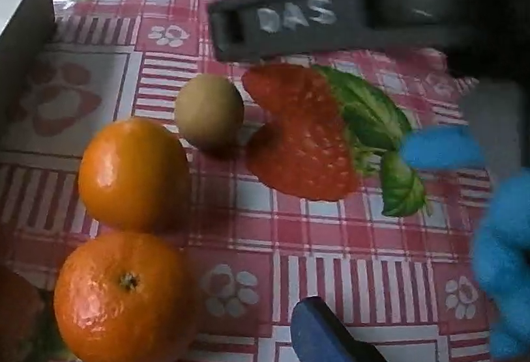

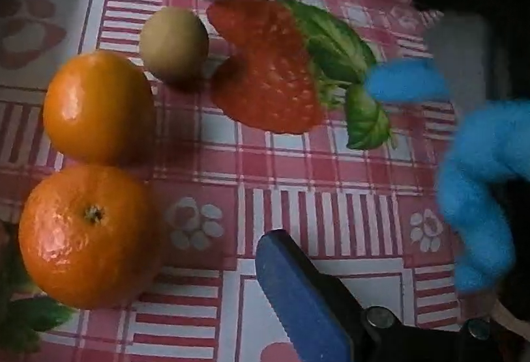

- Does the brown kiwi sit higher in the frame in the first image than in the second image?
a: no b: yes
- a
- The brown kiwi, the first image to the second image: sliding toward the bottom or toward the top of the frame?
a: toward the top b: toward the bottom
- a
